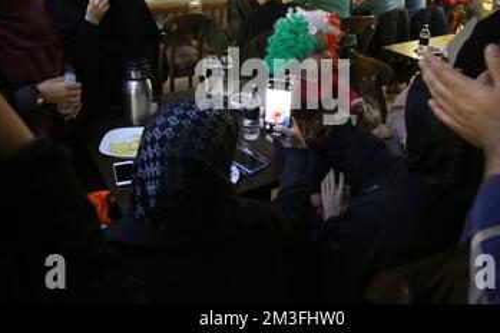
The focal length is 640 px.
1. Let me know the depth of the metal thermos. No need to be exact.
~2.5 m
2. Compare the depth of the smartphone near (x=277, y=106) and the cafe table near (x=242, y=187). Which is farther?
The smartphone
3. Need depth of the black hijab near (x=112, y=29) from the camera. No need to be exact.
~2.7 m
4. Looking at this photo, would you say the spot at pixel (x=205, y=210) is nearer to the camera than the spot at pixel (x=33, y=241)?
No
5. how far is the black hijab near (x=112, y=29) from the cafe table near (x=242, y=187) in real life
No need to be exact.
~0.9 m
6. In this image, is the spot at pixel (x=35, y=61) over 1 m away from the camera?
Yes
